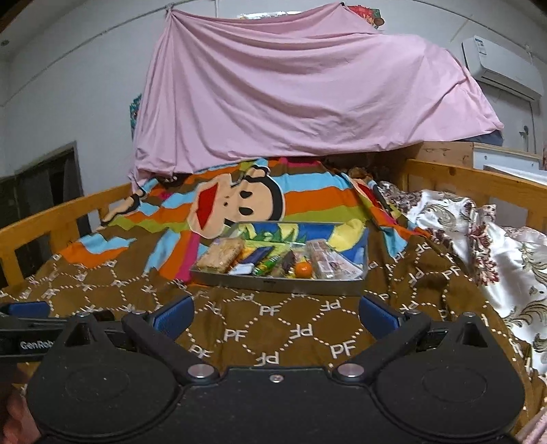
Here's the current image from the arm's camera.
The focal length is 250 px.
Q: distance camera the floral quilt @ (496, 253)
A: about 30.3 cm
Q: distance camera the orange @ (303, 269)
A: about 45.1 cm
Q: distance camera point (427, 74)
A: about 67.5 cm
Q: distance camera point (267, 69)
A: about 88.2 cm
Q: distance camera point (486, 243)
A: about 31.8 cm
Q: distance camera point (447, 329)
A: about 7.2 cm
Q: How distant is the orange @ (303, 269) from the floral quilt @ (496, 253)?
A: about 34.6 cm
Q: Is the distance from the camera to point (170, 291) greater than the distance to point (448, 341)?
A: yep
